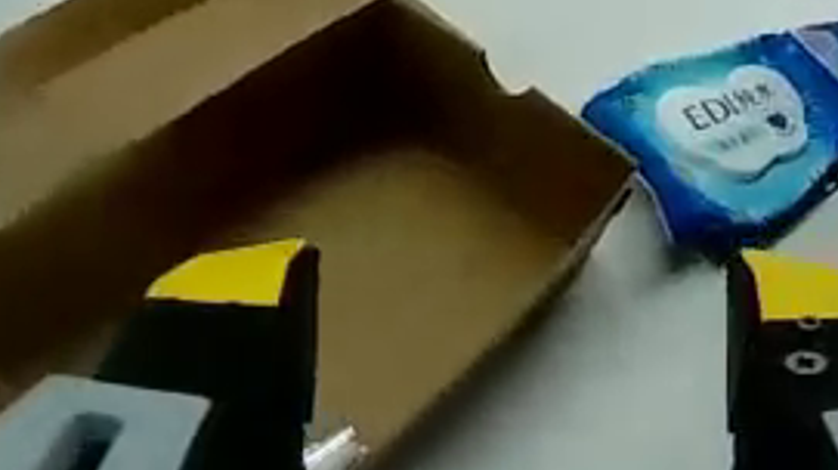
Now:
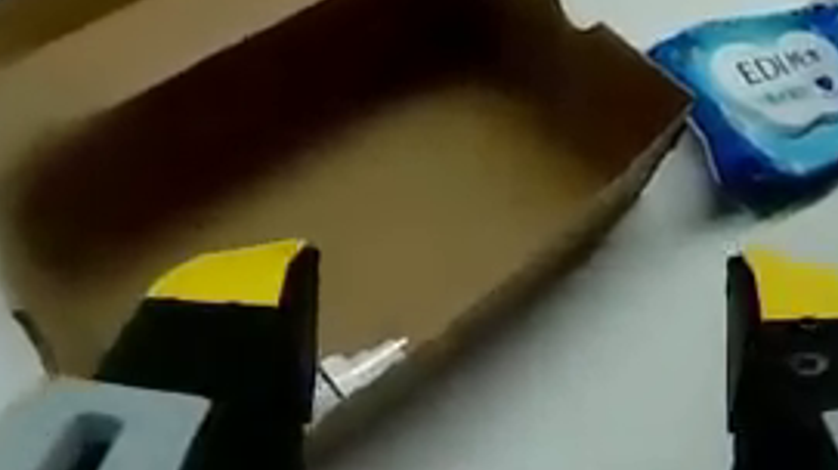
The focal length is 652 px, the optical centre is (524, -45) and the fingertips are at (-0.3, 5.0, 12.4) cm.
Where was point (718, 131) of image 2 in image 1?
[668, 185]
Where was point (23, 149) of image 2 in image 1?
out of view
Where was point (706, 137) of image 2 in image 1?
[656, 191]
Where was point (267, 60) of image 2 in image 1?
[188, 142]
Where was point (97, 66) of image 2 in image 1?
[19, 153]
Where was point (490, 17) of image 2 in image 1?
[415, 82]
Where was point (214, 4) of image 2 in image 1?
[134, 80]
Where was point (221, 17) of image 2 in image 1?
[140, 97]
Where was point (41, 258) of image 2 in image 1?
out of view
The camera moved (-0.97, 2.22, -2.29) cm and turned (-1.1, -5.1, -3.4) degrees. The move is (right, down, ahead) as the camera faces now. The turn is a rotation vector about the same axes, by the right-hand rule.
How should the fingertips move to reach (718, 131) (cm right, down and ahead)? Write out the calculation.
In image 1: (668, 185)
Lens distortion: too large to triangulate
Depth by eye ≈ 33.9 cm
Right of the camera ≈ 10.7 cm
Down from the camera ≈ 9.7 cm
From the fingertips = (right, down, depth) - fingertips = (10.7, 9.7, 33.9) - (-0.3, 5.0, 12.4) = (11.0, 4.7, 21.5) cm
Would closing now pinch that exact spot? no
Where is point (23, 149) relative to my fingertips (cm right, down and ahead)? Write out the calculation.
In image 1: out of view, so can't triangulate
Depth by eye ≈ 20.2 cm
Right of the camera ≈ -20.8 cm
Down from the camera ≈ 8.1 cm
From the fingertips = (right, down, depth) - fingertips = (-20.8, 8.1, 20.2) - (-0.3, 5.0, 12.4) = (-20.5, 3.1, 7.8) cm
Would closing now pinch that exact spot? no
